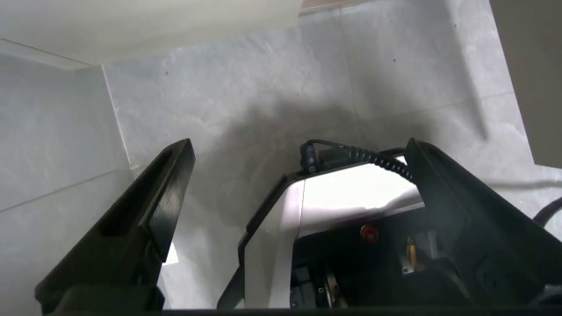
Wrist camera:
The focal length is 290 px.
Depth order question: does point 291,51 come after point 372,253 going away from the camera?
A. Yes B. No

A. Yes

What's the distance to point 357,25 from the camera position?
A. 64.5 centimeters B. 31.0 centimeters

A. 64.5 centimeters

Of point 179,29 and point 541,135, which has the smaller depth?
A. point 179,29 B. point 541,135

A. point 179,29

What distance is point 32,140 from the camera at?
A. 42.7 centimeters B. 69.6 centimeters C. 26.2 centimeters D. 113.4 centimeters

A. 42.7 centimeters

